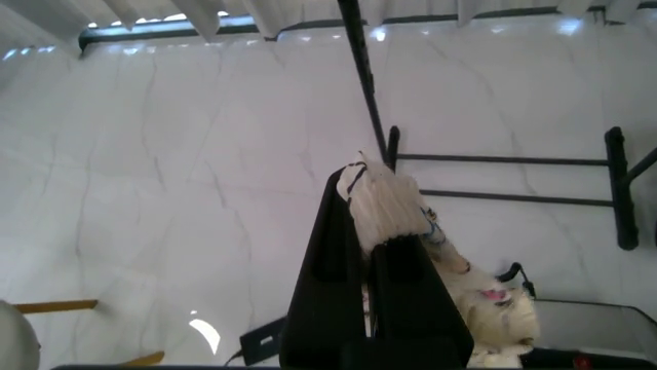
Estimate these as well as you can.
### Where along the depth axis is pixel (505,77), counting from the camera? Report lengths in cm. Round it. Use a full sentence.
The distance between the lens and pixel (505,77) is 130 centimetres.

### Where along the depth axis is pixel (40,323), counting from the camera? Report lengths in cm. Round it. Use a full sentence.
The distance between the lens and pixel (40,323) is 138 centimetres.

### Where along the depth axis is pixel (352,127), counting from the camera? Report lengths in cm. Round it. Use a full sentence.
The distance between the lens and pixel (352,127) is 139 centimetres.

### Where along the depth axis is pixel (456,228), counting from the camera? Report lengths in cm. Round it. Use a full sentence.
The distance between the lens and pixel (456,228) is 111 centimetres.

